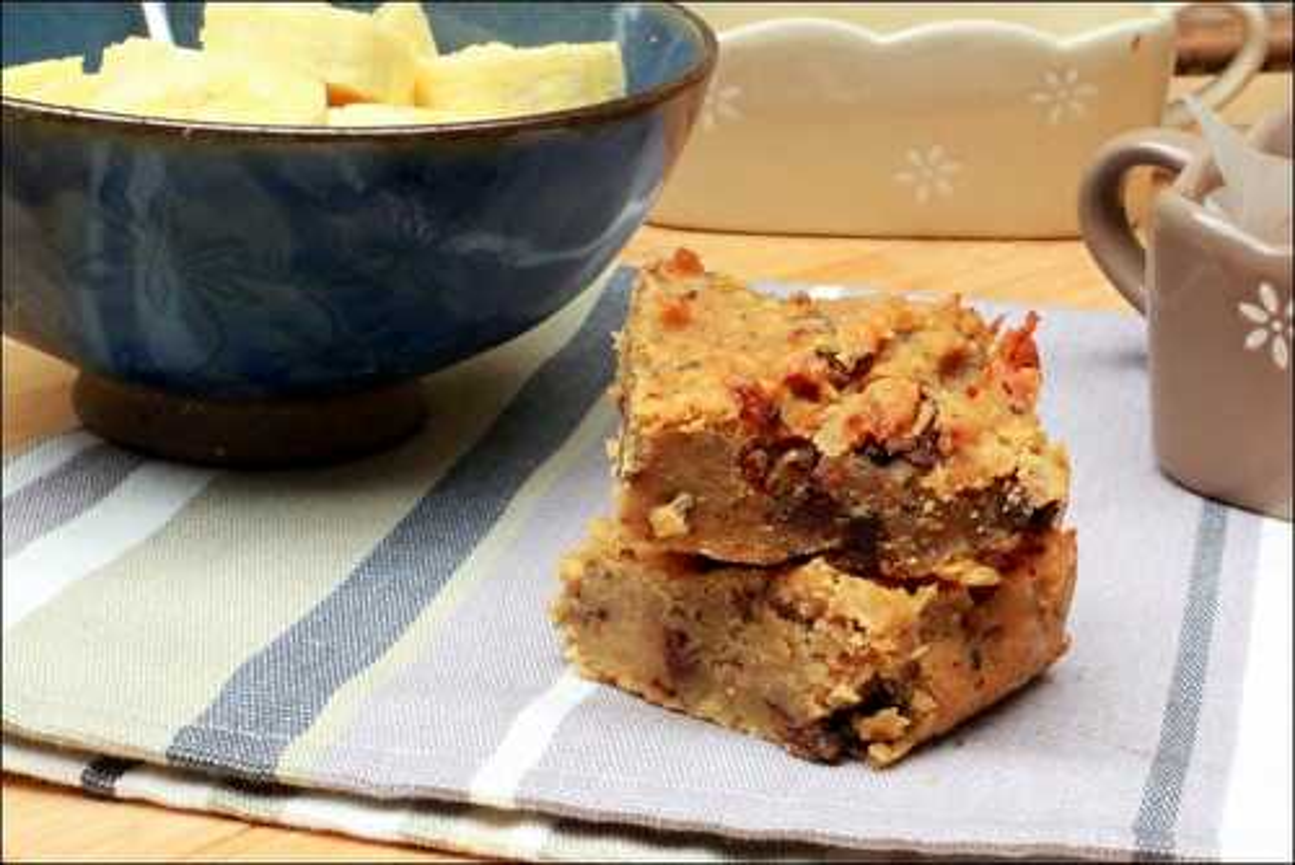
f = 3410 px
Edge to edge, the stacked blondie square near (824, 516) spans 0.06 m.
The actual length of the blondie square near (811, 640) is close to 0.07 m.
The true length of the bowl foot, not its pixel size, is 0.06 m.
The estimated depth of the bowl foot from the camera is 0.56 m.
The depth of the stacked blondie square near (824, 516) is 0.47 m.
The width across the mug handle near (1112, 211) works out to 0.02 m.
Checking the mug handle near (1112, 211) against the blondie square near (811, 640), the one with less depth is the blondie square.
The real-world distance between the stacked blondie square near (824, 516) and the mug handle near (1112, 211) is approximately 0.16 m.
